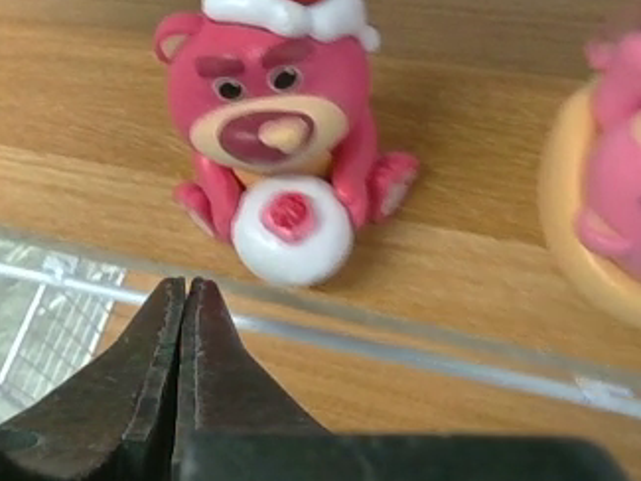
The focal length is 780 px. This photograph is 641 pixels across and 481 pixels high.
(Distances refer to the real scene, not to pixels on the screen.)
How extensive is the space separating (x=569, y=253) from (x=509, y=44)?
6.1cm

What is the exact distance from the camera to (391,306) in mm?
161

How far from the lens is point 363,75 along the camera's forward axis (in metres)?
0.138

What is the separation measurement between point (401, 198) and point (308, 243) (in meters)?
0.032

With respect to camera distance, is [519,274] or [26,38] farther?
[26,38]

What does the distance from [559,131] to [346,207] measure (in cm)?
4.4

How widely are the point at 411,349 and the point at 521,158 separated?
48mm

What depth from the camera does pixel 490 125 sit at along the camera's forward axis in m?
0.178

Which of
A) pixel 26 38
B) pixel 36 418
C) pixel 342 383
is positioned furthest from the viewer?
pixel 342 383

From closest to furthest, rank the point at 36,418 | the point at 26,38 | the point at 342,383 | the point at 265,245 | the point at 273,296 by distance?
the point at 36,418, the point at 265,245, the point at 273,296, the point at 26,38, the point at 342,383

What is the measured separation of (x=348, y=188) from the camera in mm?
150

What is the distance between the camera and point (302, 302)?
0.166 m

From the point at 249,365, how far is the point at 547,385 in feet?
0.267

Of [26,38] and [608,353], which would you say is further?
[26,38]

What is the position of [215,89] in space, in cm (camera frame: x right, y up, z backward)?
(-1.8, 2.6, -13.1)

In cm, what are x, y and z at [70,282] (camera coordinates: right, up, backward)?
(-6.2, -1.1, -18.6)

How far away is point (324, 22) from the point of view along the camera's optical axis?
126mm

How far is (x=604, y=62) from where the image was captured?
0.495 feet

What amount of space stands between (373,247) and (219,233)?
0.033m

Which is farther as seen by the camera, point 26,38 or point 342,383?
point 342,383

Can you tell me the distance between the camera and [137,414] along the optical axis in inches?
3.25

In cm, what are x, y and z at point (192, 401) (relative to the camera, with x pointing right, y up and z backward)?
(-1.5, -1.8, -8.7)

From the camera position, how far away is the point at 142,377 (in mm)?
93
